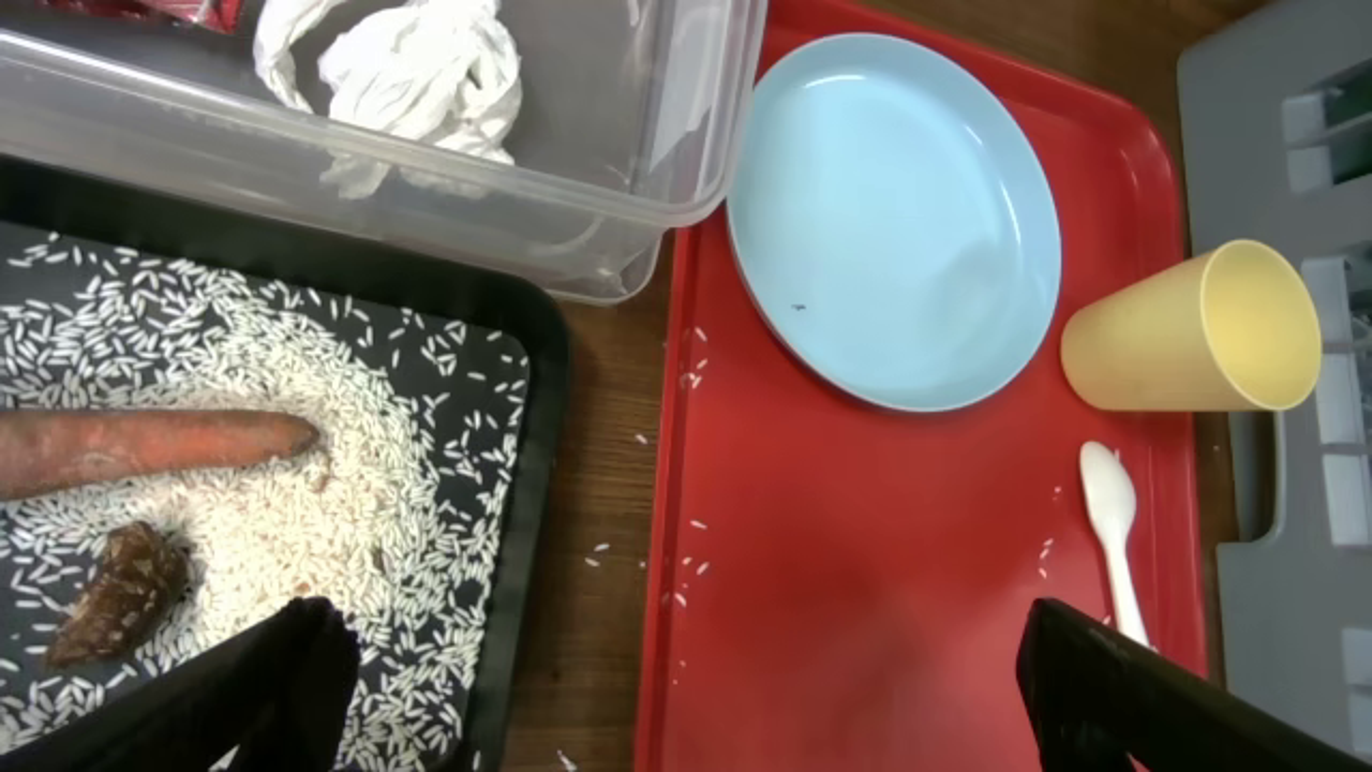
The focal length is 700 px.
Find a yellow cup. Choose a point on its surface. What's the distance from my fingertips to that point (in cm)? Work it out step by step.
Where the fingertips would meet: at (679, 634), depth ≈ 9.5 cm
Yellow cup: at (1197, 342), depth ≈ 28.5 cm
Forward = object depth − fingertip depth = 28.5 − 9.5 = 19.0 cm
Right of the fingertips ≈ 21.3 cm
Down from the fingertips ≈ -5.3 cm
Straight-line distance = √(forward² + right² + down²) = √(19.0² + 21.3² + (-5.3)²) = 29.0 cm
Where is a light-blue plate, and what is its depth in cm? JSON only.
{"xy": [892, 215], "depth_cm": 34.3}
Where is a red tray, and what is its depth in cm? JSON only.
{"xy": [830, 652], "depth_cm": 30.1}
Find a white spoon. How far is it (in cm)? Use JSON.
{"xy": [1111, 502], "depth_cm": 35.5}
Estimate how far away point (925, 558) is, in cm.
32.3
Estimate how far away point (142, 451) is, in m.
0.213
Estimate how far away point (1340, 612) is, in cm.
33.5
